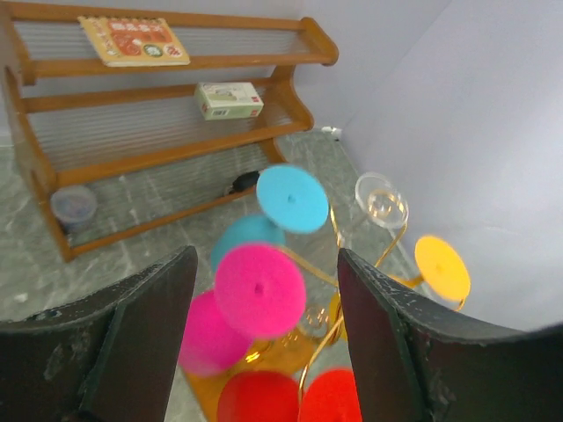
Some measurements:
Locate the booklet with one point.
column 132, row 40
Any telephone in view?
no
So how far away from us is the small box in this picture? Round it. Answer in a sentence.
I'd say 0.60 metres.
If you stretched a string from the point at column 119, row 326 straight to the point at column 366, row 356, how long would it be? Round it. Tell me briefly.
0.07 metres or so.
For this image, determine the depth of the point at column 187, row 190. Round it. Tell me briefly.
Somewhere near 0.69 metres.
